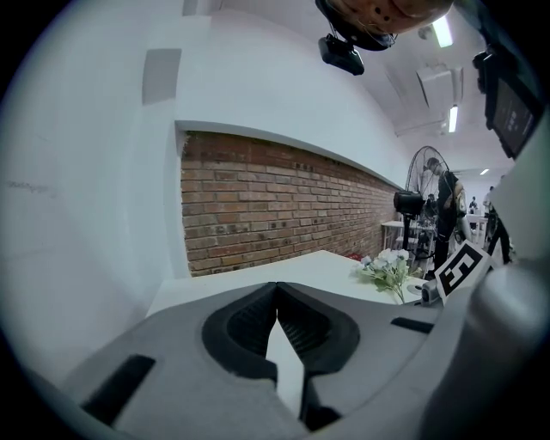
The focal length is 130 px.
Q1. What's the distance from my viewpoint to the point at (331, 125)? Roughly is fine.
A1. 0.85m

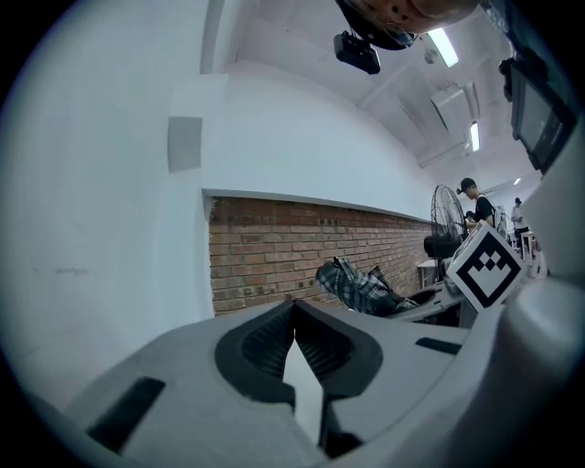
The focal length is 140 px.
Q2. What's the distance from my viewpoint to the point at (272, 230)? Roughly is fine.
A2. 0.83m

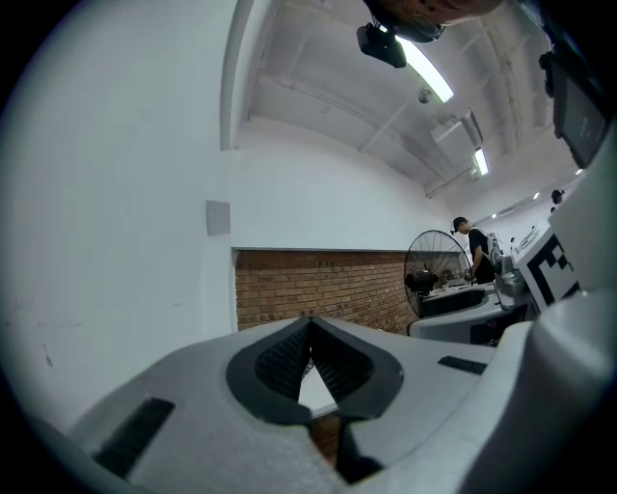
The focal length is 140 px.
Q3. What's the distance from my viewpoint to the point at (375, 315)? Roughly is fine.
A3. 1.42m

